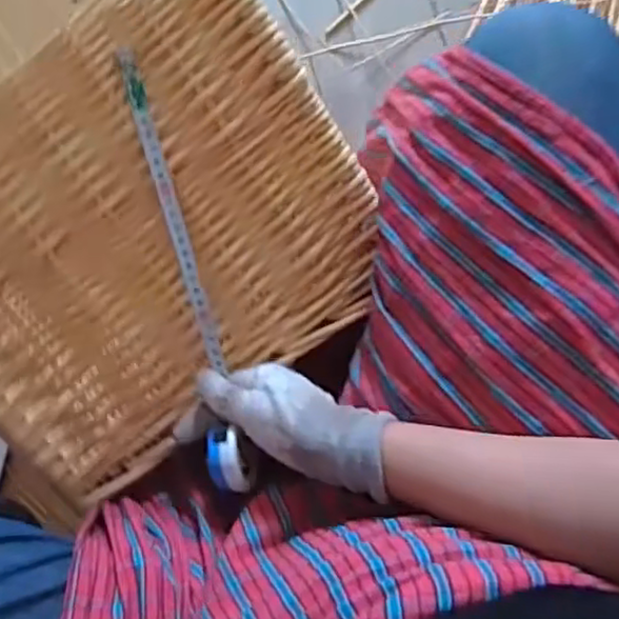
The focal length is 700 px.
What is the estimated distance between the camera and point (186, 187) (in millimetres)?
502

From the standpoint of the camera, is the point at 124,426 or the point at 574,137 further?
the point at 124,426

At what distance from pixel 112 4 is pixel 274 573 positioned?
38.9 centimetres

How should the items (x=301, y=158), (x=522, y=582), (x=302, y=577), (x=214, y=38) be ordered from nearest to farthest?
(x=522, y=582)
(x=302, y=577)
(x=214, y=38)
(x=301, y=158)

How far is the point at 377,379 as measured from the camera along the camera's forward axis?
535 mm

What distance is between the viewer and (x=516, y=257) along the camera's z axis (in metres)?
0.467

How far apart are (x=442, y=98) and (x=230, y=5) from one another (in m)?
0.160

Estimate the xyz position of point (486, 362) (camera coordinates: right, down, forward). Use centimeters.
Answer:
(10.7, 3.2, 47.5)

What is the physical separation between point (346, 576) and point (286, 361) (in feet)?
0.635

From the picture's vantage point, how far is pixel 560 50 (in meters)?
0.466

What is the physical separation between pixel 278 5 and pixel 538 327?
600 millimetres

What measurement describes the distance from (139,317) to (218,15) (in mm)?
227

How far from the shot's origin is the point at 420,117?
0.511 metres

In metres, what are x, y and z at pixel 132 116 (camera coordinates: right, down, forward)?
(-0.124, -0.135, 0.469)

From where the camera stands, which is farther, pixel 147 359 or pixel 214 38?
pixel 147 359

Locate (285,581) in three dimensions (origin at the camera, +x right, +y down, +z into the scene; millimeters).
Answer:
(-17, 163, 440)

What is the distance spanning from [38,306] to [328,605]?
0.282 meters

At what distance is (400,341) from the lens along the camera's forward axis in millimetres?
514

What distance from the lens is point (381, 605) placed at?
378mm

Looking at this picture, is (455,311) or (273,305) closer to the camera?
(455,311)

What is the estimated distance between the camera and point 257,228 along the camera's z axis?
534mm

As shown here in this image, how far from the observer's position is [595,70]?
18.62 inches

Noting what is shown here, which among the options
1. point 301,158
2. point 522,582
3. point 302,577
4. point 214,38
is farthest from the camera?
point 301,158
